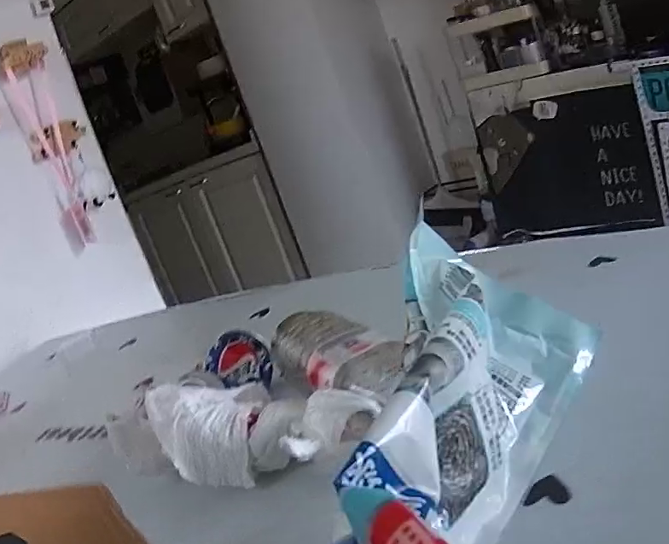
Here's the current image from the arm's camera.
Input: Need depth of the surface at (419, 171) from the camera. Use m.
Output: 2.708 meters
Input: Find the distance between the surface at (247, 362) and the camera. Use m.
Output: 0.546 meters
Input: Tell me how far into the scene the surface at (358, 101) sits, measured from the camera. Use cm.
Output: 242.7 centimeters
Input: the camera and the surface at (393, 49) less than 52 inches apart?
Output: Nope
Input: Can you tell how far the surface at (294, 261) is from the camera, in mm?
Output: 2753 millimeters
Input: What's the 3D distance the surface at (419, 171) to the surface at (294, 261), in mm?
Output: 657 millimeters
